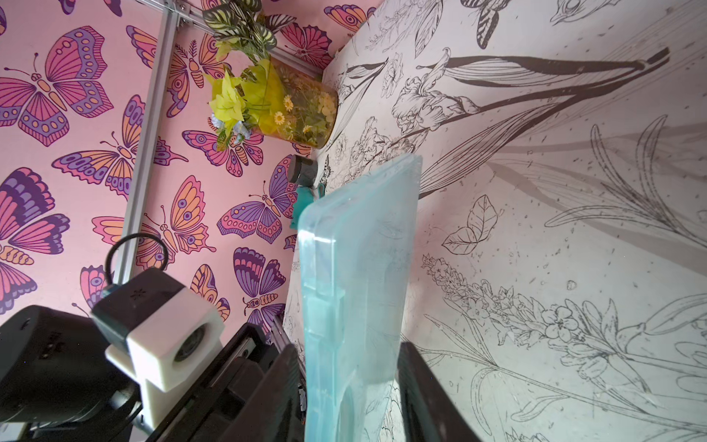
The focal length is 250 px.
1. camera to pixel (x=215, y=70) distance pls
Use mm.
685 millimetres
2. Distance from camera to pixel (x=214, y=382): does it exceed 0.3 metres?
No
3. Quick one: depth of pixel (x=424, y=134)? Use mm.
324 millimetres
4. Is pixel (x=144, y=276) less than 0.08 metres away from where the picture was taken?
No
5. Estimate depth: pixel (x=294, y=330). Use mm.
634 millimetres
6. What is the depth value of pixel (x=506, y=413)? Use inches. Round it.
8 inches
